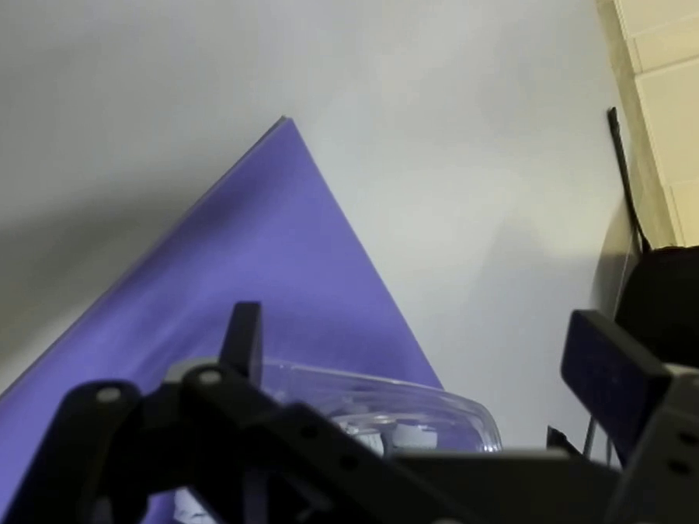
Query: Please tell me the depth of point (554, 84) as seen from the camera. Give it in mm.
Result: 632 mm
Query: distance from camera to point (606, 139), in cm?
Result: 78.6 cm
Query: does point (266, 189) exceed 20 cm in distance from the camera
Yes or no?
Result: Yes
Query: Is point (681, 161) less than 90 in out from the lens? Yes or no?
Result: No
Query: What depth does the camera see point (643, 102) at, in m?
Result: 4.716 m
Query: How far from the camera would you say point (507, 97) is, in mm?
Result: 522 mm
